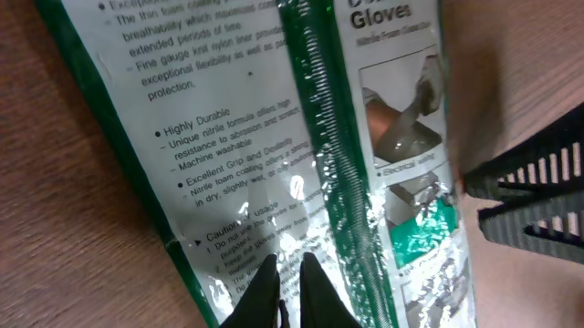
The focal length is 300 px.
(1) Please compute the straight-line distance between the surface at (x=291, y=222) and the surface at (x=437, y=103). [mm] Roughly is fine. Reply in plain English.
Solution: From the surface at (x=291, y=222) to the surface at (x=437, y=103) it is 83 millimeters.
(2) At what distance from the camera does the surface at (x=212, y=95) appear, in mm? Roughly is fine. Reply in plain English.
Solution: From the lens, the surface at (x=212, y=95) is about 90 millimeters away.
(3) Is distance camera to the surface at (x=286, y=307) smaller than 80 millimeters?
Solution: Nope
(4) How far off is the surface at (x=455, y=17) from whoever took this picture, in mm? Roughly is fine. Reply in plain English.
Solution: In this image, the depth of the surface at (x=455, y=17) is roughly 143 millimeters.
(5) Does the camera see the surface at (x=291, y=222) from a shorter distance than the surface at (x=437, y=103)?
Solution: Yep
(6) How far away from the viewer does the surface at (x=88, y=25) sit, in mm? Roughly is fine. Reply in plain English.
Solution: The surface at (x=88, y=25) has a depth from the camera of 76 millimeters.
